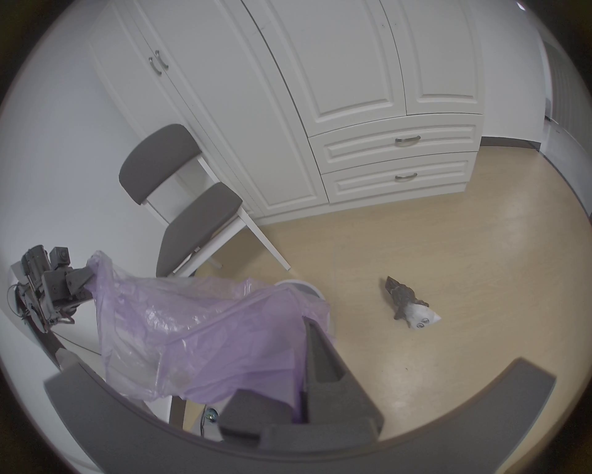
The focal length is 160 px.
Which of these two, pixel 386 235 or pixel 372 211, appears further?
pixel 372 211

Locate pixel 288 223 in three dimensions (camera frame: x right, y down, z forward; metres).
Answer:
(-0.051, -0.088, 0.986)

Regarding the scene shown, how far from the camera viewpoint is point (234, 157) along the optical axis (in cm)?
66.6

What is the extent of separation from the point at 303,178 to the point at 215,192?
0.40 m

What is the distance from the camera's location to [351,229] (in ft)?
2.55

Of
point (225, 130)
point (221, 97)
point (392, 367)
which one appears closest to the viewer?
point (392, 367)

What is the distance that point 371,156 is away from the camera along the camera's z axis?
0.59 meters

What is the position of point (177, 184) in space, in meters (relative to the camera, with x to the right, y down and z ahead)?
(-0.738, -0.330, 0.820)

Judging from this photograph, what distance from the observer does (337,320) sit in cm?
55.0

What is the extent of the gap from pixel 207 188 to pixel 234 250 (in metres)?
0.43

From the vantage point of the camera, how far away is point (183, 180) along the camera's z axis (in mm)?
781

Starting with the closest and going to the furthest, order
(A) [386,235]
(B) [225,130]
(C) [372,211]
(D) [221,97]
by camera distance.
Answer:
1. (D) [221,97]
2. (B) [225,130]
3. (A) [386,235]
4. (C) [372,211]

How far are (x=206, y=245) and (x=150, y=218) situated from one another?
71.8 centimetres

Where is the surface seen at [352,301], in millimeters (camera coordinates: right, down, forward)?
(216, 245, 573)

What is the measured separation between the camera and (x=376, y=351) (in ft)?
1.42

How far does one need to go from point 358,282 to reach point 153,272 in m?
1.14

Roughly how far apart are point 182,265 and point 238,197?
29.9 centimetres

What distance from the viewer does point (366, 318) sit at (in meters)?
0.51

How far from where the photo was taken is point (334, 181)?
722mm

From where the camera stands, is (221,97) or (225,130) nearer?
(221,97)

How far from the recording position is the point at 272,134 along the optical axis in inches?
22.59

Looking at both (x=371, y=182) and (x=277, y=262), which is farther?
(x=277, y=262)

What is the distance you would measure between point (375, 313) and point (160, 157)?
1061 millimetres
